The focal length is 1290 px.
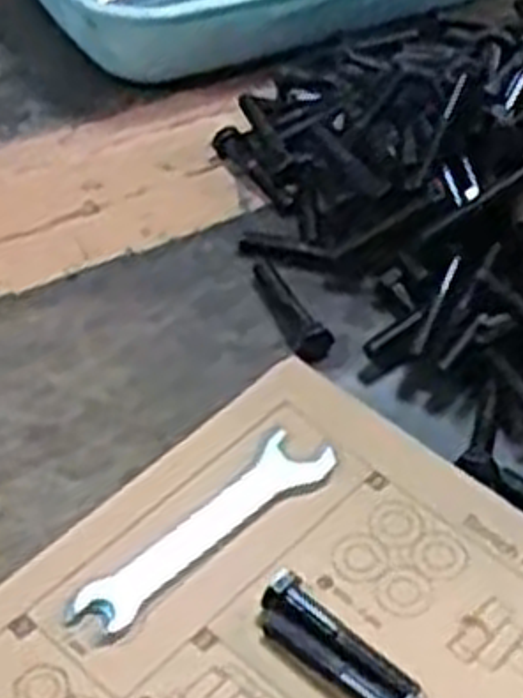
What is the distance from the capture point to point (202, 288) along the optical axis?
584 mm

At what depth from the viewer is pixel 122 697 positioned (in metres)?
0.43

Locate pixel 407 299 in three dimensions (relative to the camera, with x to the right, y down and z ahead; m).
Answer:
(0.064, -0.022, 0.562)

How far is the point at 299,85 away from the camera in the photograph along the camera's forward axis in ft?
2.21

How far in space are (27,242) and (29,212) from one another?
0.069ft

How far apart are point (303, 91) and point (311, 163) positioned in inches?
2.46

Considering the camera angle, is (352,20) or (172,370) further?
(352,20)

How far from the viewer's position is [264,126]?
0.66m

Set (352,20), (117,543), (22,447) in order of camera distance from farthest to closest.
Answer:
(352,20), (22,447), (117,543)

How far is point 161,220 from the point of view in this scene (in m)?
0.62

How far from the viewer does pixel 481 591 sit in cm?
46.0

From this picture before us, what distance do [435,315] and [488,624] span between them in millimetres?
146

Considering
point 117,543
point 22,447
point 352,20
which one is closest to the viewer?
point 117,543

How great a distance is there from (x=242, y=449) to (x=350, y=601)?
74mm

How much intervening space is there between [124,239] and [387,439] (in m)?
0.17

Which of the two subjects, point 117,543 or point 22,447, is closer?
point 117,543

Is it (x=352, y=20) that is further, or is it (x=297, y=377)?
(x=352, y=20)

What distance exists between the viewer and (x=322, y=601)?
17.92 inches

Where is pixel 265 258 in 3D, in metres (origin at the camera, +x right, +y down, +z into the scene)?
(0.002, -0.042, 0.598)

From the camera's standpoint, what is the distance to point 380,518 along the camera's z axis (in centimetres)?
48.0

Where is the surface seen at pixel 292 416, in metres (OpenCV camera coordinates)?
(0.012, 0.026, 0.506)

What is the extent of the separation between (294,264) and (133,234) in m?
0.08

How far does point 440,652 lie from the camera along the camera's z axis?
1.454 feet
